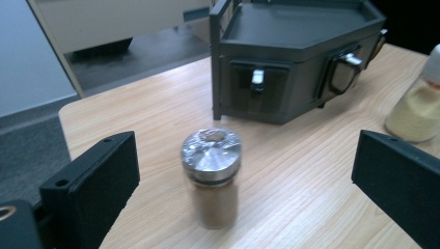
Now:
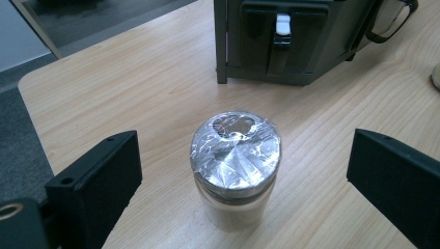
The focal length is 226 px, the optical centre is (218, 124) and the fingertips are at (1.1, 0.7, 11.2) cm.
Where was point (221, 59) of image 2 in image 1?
[216, 101]
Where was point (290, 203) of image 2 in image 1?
[259, 211]
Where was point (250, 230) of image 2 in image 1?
[225, 230]
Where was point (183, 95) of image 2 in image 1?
[184, 126]
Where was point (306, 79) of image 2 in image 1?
[282, 118]
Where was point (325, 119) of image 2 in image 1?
[296, 150]
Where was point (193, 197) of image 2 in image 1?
[183, 202]
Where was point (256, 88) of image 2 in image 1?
[243, 125]
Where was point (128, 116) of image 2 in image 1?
[139, 138]
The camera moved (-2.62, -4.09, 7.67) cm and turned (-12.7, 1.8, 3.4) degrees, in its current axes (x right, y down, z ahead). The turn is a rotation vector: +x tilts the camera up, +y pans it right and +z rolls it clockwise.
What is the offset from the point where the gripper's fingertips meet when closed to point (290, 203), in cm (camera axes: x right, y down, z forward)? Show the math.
In image 1: (259, 211)
Lens distortion: small
With the camera's turn undone = (259, 211) rotated by (12.7, -1.8, -3.4) degrees = (253, 155)
Disparity in y = 155 − 203 = -48 px
Pixels from centre = 155 − 124 = 31 px
Depth = (focal length × move down − pixels from centre × move ahead) ÷ disparity = (226 × (-4.09) − 31 × 7.67) ÷ (-48) = (-924.34 − 237.77) ÷ (-48) = -1162.11 ÷ (-48) = 24.2 cm
Right of the camera = (x − centre x) × depth ÷ focal length = (290 − 218) × 24.2 ÷ 226 = 7.7 cm
Down from the camera = (y − centre y) × depth ÷ focal length = (203 − 124) × 24.2 ÷ 226 = 8.5 cm
Offset = (right, down, depth) − fingertips = (7.7, 8.5, 24.2) − (1.1, 0.7, 11.2) = (6.6, 7.8, 13.0) cm
Would closing now pinch that exact spot? no
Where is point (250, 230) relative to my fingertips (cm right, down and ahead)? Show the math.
In image 1: (225, 230)
Lens distortion: small
With the camera's turn undone = (225, 230) rotated by (12.7, -1.8, -3.4) degrees = (222, 173)
Disparity in y = 173 − 230 = -57 px
Pixels from centre = 173 − 124 = 49 px
Depth = (focal length × move down − pixels from centre × move ahead) ÷ disparity = (226 × (-4.09) − 49 × 7.67) ÷ (-57) = (-924.34 − 375.83) ÷ (-57) = -1300.17 ÷ (-57) = 22.8 cm
Right of the camera ≈ 3.2 cm
Down from the camera ≈ 10.9 cm
Offset = (right, down, depth) − fingertips = (3.2, 10.9, 22.8) − (1.1, 0.7, 11.2) = (2.1, 10.2, 11.6) cm
Would closing now pinch that exact spot? no
